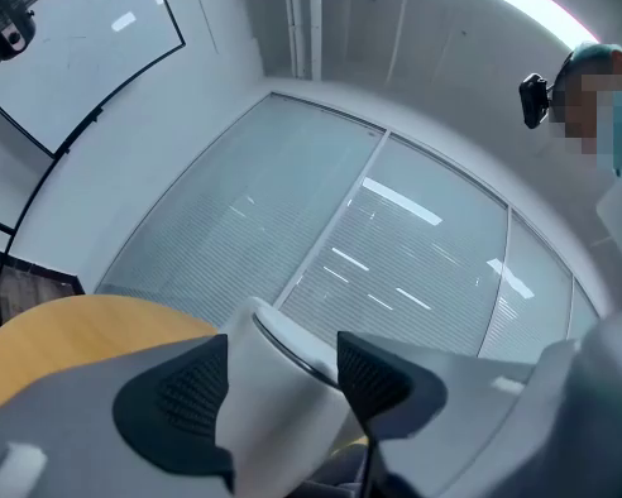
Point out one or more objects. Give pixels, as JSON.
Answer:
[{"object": "kettle", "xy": [274, 410]}]

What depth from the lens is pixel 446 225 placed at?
3.537 feet

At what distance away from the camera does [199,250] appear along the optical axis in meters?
0.985

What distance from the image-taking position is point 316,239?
1021 millimetres

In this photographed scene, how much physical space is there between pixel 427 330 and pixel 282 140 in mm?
1511

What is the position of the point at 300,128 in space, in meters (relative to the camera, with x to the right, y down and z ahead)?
(-0.068, -0.933, 1.319)

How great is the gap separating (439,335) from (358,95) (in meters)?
2.000

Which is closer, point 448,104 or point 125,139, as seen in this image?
point 125,139

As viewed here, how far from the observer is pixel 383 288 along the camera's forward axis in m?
0.949

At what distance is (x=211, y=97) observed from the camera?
1156mm

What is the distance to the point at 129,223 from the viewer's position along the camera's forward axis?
3.231ft

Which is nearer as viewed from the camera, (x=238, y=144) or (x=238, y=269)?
(x=238, y=269)

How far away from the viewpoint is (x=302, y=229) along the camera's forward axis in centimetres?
104.1

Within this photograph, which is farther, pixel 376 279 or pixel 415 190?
pixel 415 190

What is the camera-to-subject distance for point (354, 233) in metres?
1.040

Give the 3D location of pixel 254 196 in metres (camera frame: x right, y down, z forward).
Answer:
(-0.341, -0.323, 1.106)

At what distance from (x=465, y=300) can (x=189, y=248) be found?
5.362ft

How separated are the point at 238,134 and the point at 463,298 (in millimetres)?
1903
